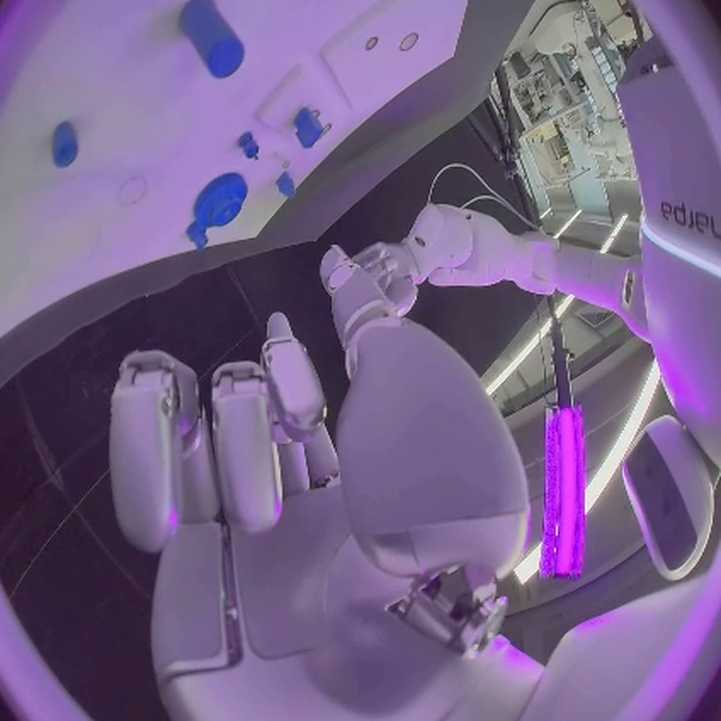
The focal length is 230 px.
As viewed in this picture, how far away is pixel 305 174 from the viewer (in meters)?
0.300

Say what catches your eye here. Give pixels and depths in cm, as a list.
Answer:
- gear (220, 204): 18.5 cm

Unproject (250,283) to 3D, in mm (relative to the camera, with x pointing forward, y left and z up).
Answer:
(810, 428, 241)

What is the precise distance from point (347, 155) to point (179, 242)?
29.1 centimetres

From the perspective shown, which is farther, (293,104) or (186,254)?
(186,254)

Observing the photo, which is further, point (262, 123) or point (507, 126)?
point (507, 126)

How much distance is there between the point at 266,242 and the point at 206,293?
423 mm

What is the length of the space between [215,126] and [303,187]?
242 millimetres

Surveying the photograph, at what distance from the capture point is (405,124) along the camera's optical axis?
34.3 centimetres

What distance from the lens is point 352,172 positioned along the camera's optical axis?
42.8cm

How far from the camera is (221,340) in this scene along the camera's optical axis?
73.6cm

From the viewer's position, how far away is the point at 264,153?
0.628 ft

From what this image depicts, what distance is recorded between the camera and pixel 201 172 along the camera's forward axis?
0.478 ft

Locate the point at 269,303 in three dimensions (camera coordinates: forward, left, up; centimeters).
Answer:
(86.0, 36.4, 18.2)

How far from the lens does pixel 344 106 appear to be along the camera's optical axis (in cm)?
19.6

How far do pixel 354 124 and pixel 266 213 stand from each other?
17.7 centimetres

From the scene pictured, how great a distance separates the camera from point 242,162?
0.581ft

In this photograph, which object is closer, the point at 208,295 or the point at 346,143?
the point at 346,143
